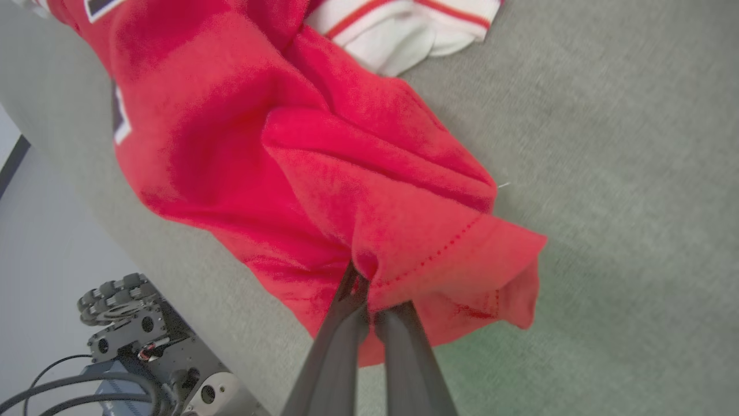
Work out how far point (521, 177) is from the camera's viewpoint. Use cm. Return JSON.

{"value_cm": 13.5}

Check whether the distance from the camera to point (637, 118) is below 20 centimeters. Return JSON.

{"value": true}

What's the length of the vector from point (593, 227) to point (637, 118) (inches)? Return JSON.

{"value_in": 2.1}

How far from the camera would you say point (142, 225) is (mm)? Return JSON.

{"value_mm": 212}

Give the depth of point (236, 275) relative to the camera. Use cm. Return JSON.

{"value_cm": 18.4}

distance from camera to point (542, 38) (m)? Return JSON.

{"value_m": 0.138}

